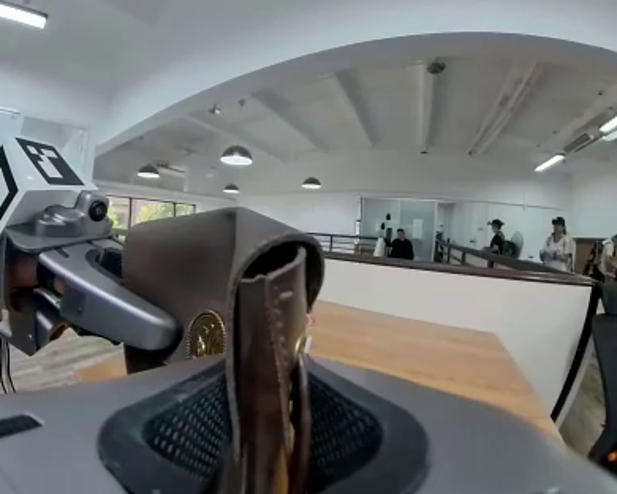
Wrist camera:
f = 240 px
* **depth of the brass stud at <206, 338> (feet):** 0.4
* **relative depth the spot at <158, 65> wrt the spot at <89, 285> (feet):** 5.8
* **the spot at <283, 119> to the brass stud at <206, 338> dist (feet):** 18.1
